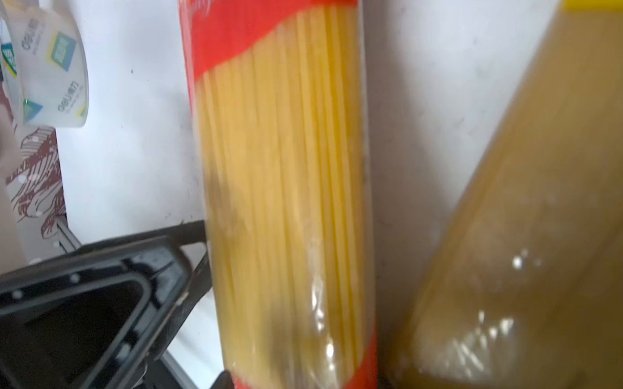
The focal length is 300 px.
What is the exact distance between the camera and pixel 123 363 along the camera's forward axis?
3.58 inches

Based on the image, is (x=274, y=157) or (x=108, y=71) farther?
(x=108, y=71)

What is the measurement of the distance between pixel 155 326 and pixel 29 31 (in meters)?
0.301

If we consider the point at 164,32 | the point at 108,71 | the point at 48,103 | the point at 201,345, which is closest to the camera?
the point at 164,32

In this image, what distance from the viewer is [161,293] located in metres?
0.094

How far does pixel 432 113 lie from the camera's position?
92 mm

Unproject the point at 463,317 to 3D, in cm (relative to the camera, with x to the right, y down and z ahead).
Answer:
(3.6, 2.8, 7.2)

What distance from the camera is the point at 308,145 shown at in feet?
0.230

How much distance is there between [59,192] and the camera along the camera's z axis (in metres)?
0.465

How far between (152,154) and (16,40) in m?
0.163

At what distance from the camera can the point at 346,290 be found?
0.071 meters

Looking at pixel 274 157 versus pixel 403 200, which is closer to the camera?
pixel 274 157

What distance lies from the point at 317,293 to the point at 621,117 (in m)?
0.063

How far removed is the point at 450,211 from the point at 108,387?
0.117 m

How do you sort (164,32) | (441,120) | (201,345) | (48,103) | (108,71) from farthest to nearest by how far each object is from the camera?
(48,103) → (108,71) → (201,345) → (164,32) → (441,120)

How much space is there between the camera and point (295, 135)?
2.79 inches

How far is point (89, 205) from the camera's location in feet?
1.107

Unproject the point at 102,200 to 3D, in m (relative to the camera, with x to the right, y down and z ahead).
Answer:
(-0.217, 0.007, 0.305)

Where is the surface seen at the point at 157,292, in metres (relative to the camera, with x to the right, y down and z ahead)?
(-0.050, 0.030, 0.094)

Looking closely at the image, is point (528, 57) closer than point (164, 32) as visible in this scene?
Yes

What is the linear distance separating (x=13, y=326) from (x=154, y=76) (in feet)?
0.505

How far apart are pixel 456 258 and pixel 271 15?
6.8 cm

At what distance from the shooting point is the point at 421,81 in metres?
0.093
